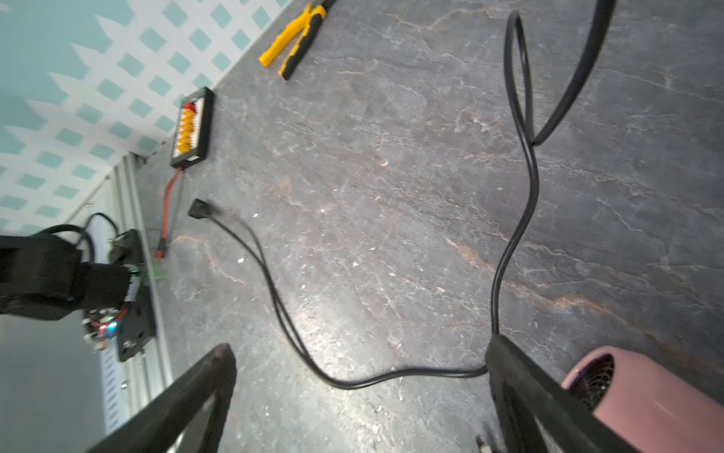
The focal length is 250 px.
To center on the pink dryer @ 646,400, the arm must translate right.
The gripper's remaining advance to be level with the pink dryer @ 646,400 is 1.4 cm.
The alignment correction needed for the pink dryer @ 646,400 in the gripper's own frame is 14.5 cm to the right and 4.4 cm down.
